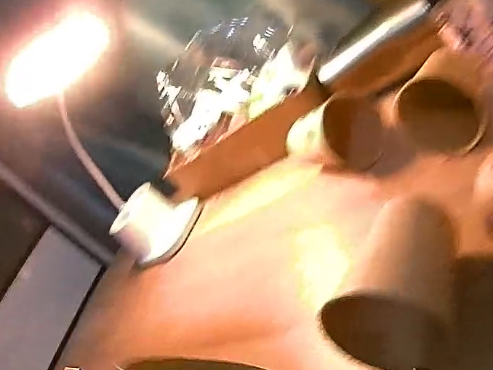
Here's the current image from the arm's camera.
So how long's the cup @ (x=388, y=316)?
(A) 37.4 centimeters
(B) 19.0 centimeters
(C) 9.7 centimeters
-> C
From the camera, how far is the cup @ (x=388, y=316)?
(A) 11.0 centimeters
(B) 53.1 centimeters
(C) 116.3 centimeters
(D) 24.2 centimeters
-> D
